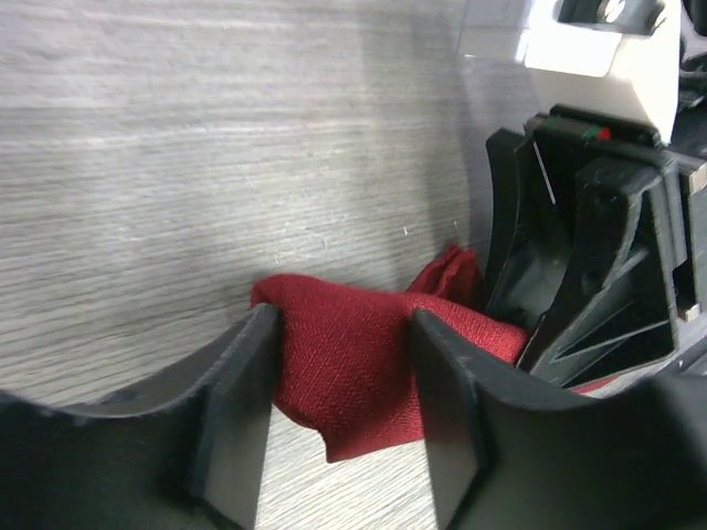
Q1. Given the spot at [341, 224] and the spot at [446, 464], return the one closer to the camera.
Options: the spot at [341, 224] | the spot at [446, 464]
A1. the spot at [446, 464]

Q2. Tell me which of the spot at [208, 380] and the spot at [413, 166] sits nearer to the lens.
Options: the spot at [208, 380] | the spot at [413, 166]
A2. the spot at [208, 380]

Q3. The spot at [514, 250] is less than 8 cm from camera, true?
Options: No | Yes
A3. No

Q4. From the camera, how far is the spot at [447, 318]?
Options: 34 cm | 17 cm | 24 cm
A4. 17 cm

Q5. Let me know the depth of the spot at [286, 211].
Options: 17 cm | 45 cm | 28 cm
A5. 17 cm

